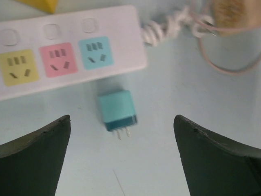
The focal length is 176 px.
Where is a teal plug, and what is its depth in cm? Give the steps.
Pixel: (117, 109)
Edge pixels: (103, 119), (135, 111)
Size in pixels = sqrt((135 - 103)**2 + (119 - 111)**2) = 33 px
Physical size ~ 4.2 cm
Depth = focal length * physical size / size in pixels = 176 * 4.2 / 33 = 22.4 cm
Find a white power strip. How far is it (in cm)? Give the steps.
Pixel: (47, 49)
Edge pixels: (36, 18), (48, 89)
Size in pixels = sqrt((48 - 36)**2 + (89 - 18)**2) = 72 px
Physical size ~ 7.6 cm
Depth = focal length * physical size / size in pixels = 176 * 7.6 / 72 = 18.6 cm
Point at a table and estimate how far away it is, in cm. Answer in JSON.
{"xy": [157, 143], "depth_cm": 26.1}
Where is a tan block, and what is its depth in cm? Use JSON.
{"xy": [245, 12], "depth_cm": 22.0}
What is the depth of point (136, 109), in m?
0.250
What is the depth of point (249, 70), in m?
0.293
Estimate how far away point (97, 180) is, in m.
0.243
